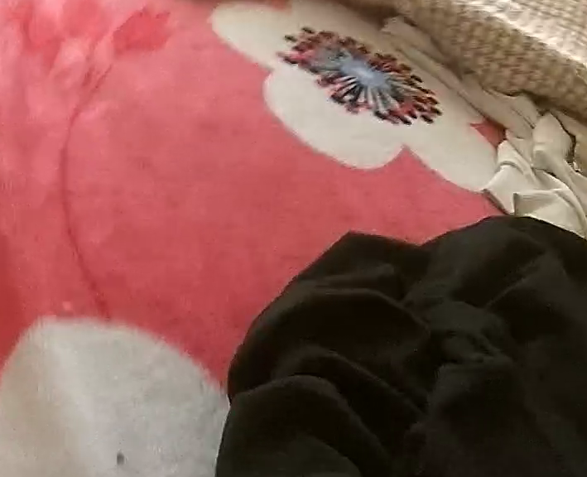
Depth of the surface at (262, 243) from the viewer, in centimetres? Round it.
approx. 27 centimetres
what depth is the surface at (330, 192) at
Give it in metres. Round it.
approx. 0.32 metres
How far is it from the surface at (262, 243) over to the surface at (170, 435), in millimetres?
approx. 104 millimetres
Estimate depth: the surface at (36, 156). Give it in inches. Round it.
approx. 10 inches
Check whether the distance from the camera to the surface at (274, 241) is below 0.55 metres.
yes
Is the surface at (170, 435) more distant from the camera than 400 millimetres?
no
